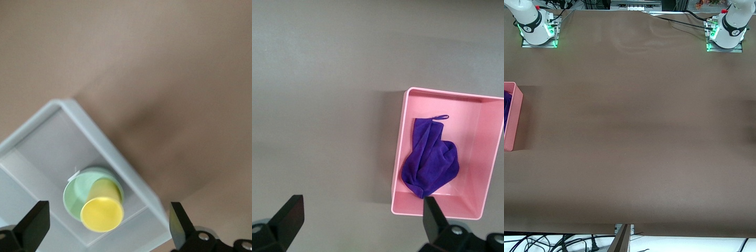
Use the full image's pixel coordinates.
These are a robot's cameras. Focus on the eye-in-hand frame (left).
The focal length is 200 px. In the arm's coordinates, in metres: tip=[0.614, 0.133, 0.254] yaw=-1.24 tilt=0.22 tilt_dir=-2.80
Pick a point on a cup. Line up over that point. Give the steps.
Cup: at (101, 211)
Spot straight below the gripper: (117, 120)
Gap right in the picture ~ -0.028 m
Gap up in the picture ~ -0.132 m
Picture right, in the arm's axes = (cos(yaw), sin(yaw)) = (cos(-1.24), sin(-1.24)) = (0.325, -0.946)
Picture up, in the arm's axes = (-sin(yaw), cos(yaw)) = (0.946, 0.325)
Move = gap right * picture right + gap up * picture up = -0.028 * (0.325, -0.946) + (-0.132) * (0.946, 0.325) = (-0.134, -0.016) m
New position = tip + move = (0.614, 0.133) + (-0.134, -0.016) = (0.480, 0.117) m
Distance to move = sqrt((-0.134)**2 + (-0.016)**2) = 0.135 m
Already lined up (within 0.02 m)? 0.135 >= 0.02, so no
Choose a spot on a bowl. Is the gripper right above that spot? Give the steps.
Bowl: at (75, 189)
Spot straight below the gripper: (117, 120)
Gap right in the picture ~ -0.091 m
Gap up in the picture ~ -0.139 m
Picture right, in the arm's axes = (cos(yaw), sin(yaw)) = (cos(-1.24), sin(-1.24)) = (0.325, -0.946)
Picture up, in the arm's axes = (-sin(yaw), cos(yaw)) = (0.946, 0.325)
Move = gap right * picture right + gap up * picture up = -0.091 * (0.325, -0.946) + (-0.139) * (0.946, 0.325) = (-0.161, 0.041) m
New position = tip + move = (0.614, 0.133) + (-0.161, 0.041) = (0.453, 0.174) m
Distance to move = sqrt((-0.161)**2 + 0.041**2) = 0.166 m
Lined up (within 0.02 m)? 0.166 >= 0.02, so no
